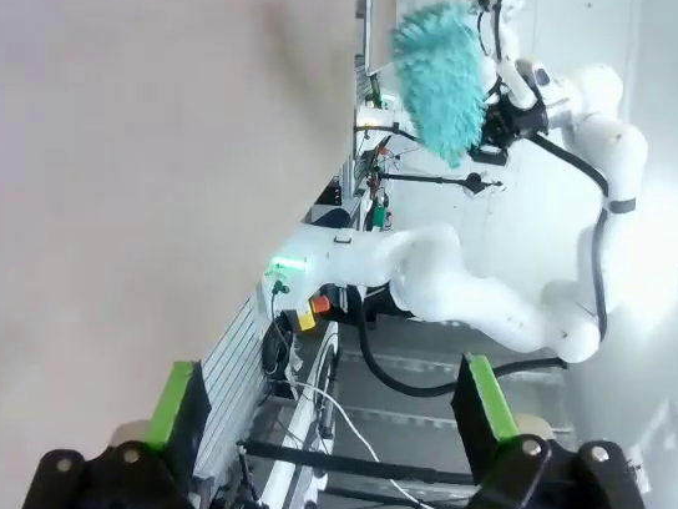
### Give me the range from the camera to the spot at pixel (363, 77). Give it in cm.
196.6 cm

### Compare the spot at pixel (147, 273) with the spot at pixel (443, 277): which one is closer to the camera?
the spot at pixel (147, 273)

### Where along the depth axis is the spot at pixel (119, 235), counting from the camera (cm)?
24.5 cm

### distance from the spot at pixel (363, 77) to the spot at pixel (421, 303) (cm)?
145.8 cm

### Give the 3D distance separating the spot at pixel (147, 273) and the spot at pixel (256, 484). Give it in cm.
67.4 cm

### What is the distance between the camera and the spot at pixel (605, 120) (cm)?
63.1 cm

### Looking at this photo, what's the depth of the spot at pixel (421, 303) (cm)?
81.5 cm

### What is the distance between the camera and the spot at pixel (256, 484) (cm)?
79.4 cm

